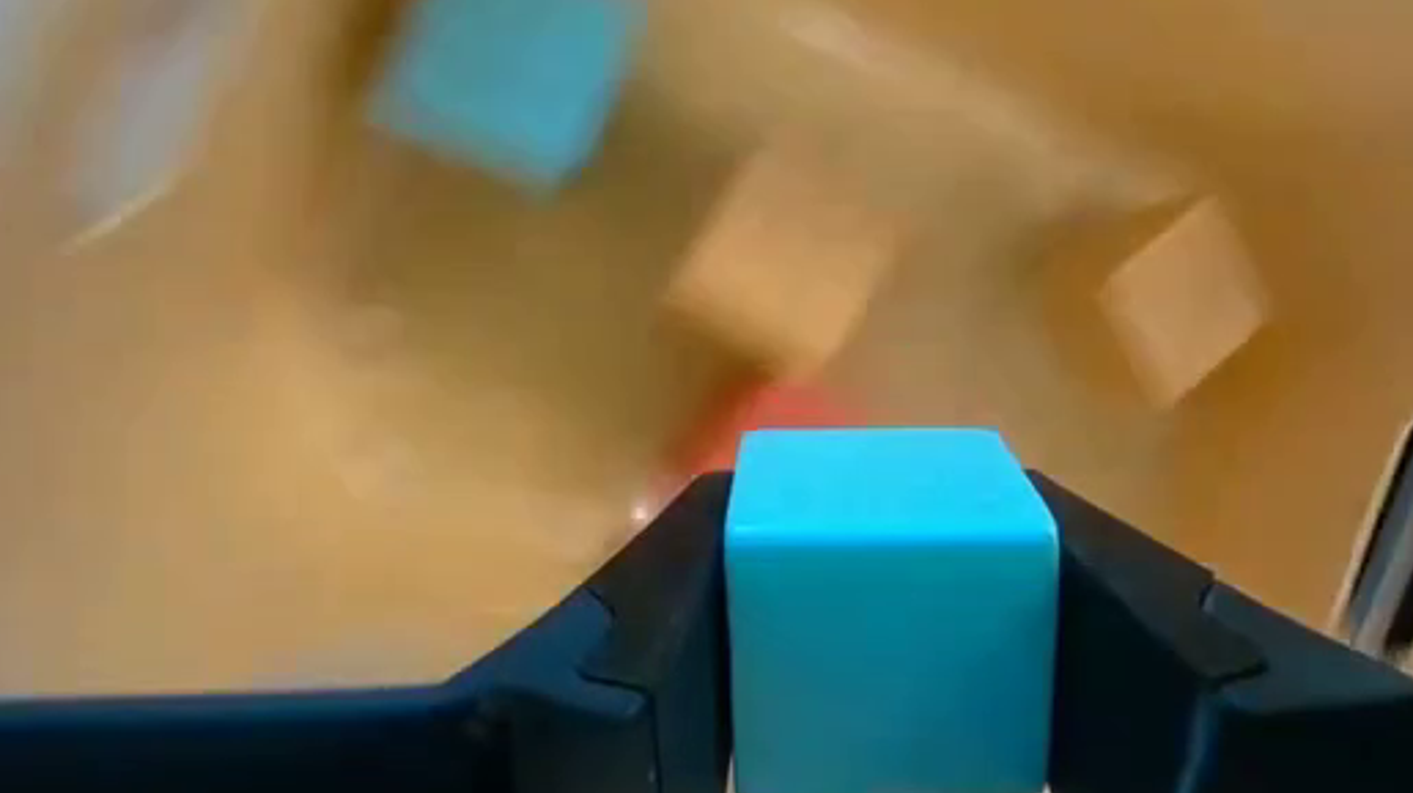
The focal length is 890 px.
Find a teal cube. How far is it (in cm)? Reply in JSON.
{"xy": [887, 602], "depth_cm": 8.0}
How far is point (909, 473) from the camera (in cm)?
9.2
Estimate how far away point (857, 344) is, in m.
0.18
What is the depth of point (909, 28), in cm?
18.2
